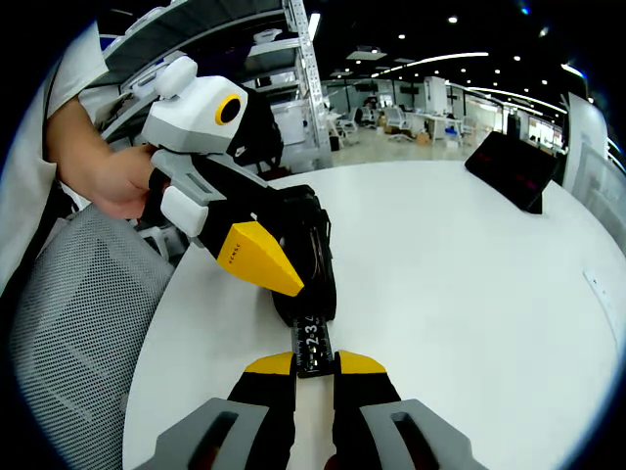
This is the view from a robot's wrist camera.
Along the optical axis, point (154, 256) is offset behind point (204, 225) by 12.0 centimeters.
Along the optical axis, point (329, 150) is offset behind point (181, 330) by 62.6 centimeters.
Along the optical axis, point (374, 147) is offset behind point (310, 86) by 251.3 centimeters.
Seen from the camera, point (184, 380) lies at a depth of 11.7 centimeters.
